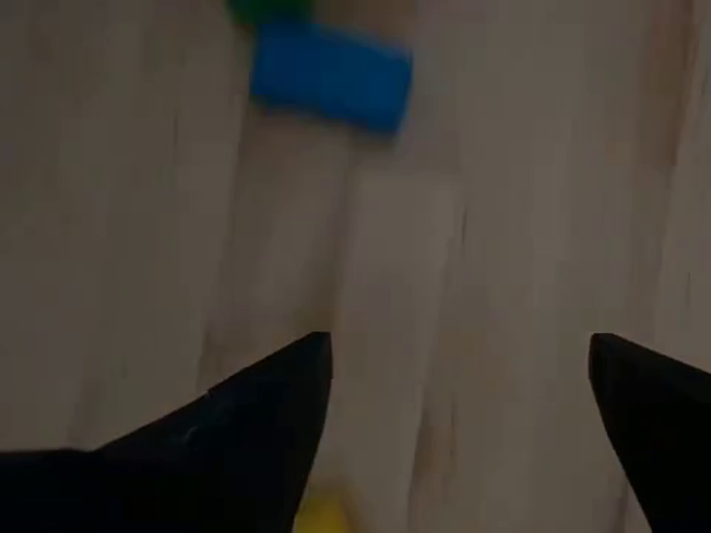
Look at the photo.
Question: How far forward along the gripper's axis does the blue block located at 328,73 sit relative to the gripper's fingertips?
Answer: 4.1 inches

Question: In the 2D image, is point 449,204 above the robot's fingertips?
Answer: yes

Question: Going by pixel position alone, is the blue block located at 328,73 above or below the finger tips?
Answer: above

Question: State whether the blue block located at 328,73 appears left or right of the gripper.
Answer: left

